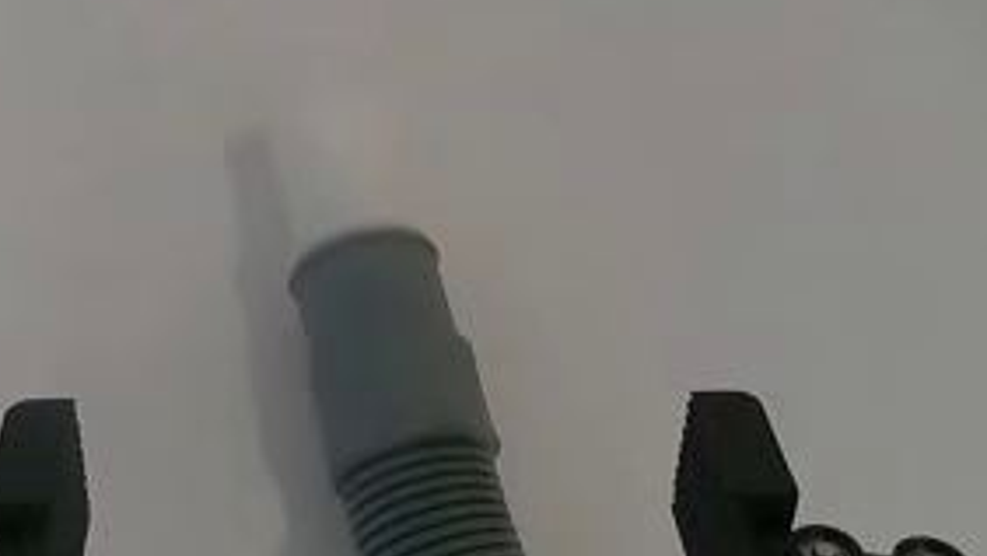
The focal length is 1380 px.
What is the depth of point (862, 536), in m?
0.212
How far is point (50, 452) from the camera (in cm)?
16.0
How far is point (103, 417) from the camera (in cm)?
20.9
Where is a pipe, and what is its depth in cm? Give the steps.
Pixel: (449, 554)
Edges: (352, 536), (499, 481)
Span in the image = √((499 − 352)² + (536 − 481)²) = 157 px
True span ≈ 2.2 cm
Distance from the camera = focal length × true span ÷ span in the image = 1380 × 2.2 ÷ 157 = 19.3 cm
